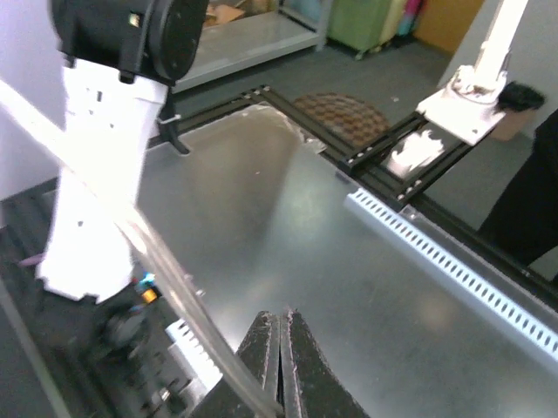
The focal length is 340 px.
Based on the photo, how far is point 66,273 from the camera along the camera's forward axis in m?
0.290

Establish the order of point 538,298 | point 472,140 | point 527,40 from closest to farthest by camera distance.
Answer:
point 538,298 → point 472,140 → point 527,40

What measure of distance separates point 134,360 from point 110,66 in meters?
0.325

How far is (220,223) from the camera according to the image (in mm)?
553

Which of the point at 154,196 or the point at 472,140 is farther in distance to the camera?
the point at 472,140

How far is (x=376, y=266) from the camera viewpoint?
1.756ft

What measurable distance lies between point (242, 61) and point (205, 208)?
1.915 metres

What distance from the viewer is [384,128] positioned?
97.6 cm

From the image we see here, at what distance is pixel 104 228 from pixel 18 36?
32.7 centimetres

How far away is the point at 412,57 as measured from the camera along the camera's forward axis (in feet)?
9.082

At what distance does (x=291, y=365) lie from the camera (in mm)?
63

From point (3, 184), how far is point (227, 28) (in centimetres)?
234.9

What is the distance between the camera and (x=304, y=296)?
0.489 m

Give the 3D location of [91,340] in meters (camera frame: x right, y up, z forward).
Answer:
(-0.166, -0.114, 0.298)

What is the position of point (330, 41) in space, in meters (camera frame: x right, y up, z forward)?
(0.400, 1.375, 2.753)

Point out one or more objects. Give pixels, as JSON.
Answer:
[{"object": "clear string", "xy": [179, 292]}]

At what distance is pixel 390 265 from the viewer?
541 millimetres

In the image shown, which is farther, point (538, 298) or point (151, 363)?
point (538, 298)
